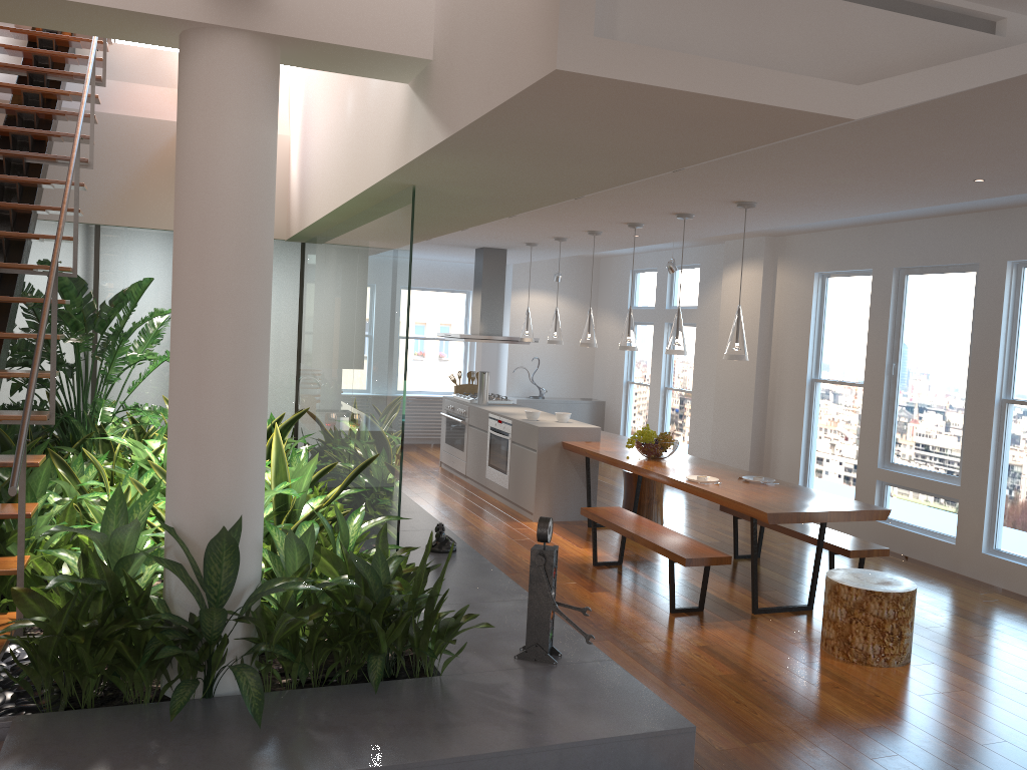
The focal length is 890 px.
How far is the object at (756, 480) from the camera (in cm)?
610.9
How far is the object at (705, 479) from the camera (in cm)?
600.3
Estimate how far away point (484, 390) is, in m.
9.420
